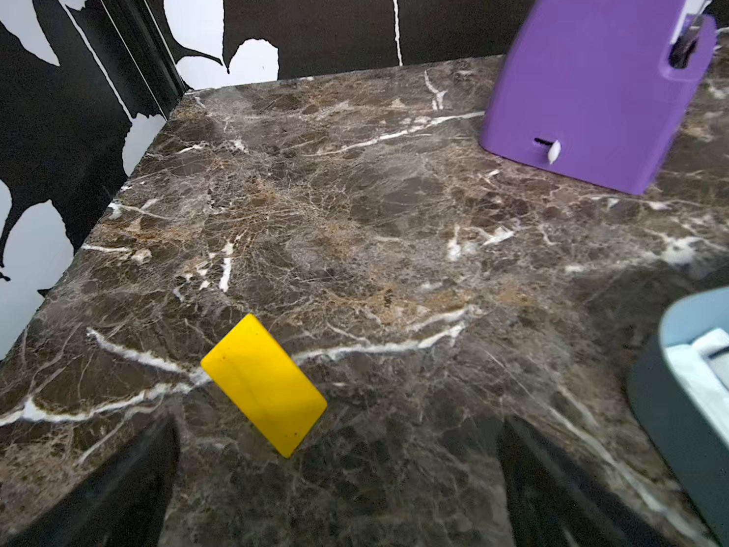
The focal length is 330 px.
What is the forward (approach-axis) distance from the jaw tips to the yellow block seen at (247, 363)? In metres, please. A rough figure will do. 0.04 m along the approach axis.
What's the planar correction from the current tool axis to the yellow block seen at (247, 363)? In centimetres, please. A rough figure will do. It's 4 cm to the left and 2 cm down in the gripper's frame.
